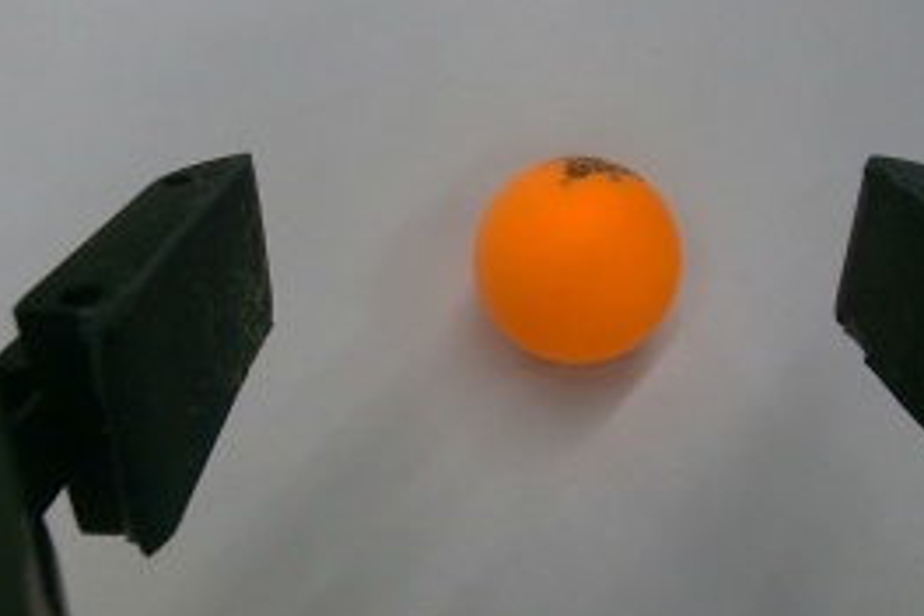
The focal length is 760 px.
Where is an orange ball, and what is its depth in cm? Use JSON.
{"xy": [575, 260], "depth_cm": 13.3}
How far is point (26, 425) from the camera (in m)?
0.068
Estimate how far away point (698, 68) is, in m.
0.198
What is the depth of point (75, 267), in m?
0.075
